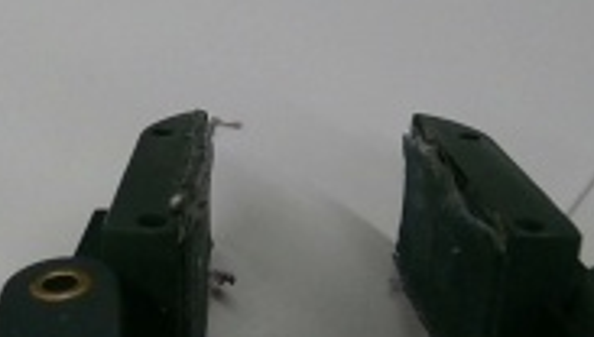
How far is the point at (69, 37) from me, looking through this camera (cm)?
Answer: Its depth is about 16.0 centimeters.
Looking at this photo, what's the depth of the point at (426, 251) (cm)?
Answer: 9.6 centimeters from the camera.
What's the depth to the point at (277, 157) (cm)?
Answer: About 14.1 centimeters from the camera.
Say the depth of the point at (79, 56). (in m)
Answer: 0.156 meters.
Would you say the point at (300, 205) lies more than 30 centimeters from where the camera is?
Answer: no
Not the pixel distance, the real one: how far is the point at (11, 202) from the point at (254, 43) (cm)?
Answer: Roughly 6.5 centimeters.
